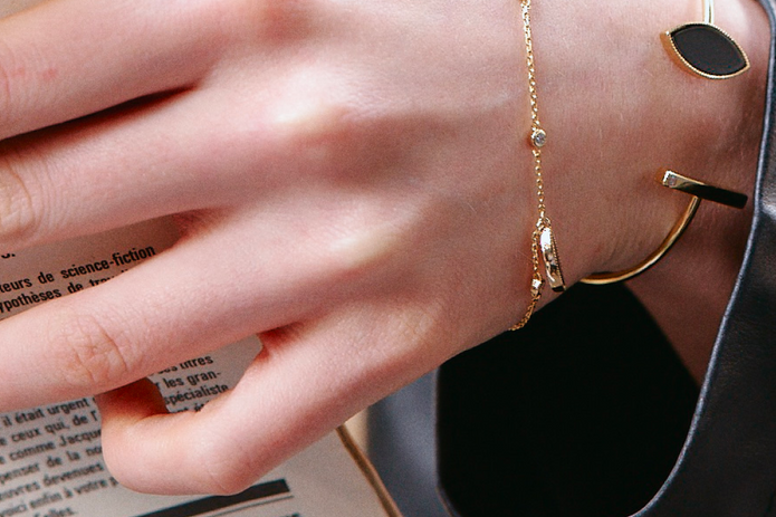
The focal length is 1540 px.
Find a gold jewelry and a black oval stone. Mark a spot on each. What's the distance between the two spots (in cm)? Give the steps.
Gold jewelry: at (533, 141), depth ≈ 23.4 cm
Black oval stone: at (708, 49), depth ≈ 25.1 cm
Gap in the image plane ≈ 3.3 cm
Depth gap = 25.1 - 23.4 = 1.7 cm
Total distance = √(gap in the image plane² + depth gap²) = √(3.3² + 1.7²) = 3.7 cm
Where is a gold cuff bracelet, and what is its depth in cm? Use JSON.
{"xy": [699, 61], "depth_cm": 25.0}
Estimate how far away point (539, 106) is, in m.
0.235
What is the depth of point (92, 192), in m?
0.210
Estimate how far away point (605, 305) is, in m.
0.296
